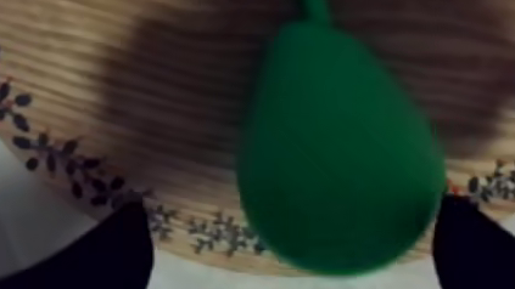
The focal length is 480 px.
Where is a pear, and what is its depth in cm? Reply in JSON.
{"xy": [334, 148], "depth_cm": 12.6}
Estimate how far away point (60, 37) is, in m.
0.153
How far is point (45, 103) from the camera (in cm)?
16.0
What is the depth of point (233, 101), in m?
0.168
